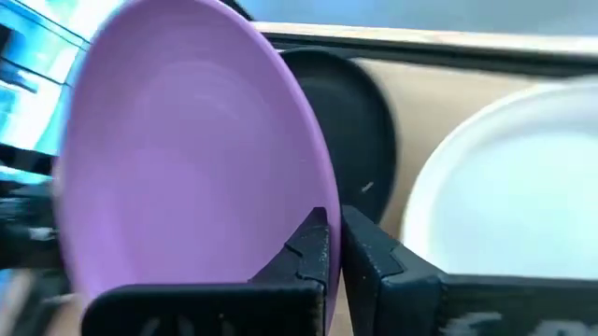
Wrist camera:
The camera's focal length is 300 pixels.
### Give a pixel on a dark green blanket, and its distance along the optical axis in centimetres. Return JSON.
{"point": null, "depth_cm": null}

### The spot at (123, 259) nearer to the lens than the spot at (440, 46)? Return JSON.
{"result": true}

